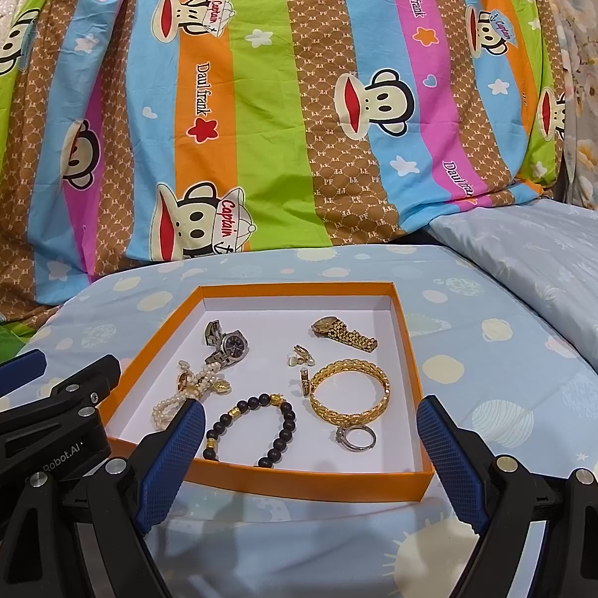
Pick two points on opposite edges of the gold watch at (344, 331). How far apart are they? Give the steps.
Real size: about 6.0 cm
Endpoints: (315, 322), (377, 342)
Size in the image = sqrt((377 - 315)^2 + (342 - 322)^2) = 65 px
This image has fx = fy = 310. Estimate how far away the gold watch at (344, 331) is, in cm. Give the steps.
Distance = focal length * real size / size in the image = 310 * 6.0 / 65 = 28.6 cm
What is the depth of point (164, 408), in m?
0.20
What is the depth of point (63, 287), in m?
0.52
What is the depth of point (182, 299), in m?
0.36
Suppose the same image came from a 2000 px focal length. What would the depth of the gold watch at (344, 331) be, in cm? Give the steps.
Distance = focal length * real size / size in the image = 2000 * 6.0 / 65 = 184.6 cm
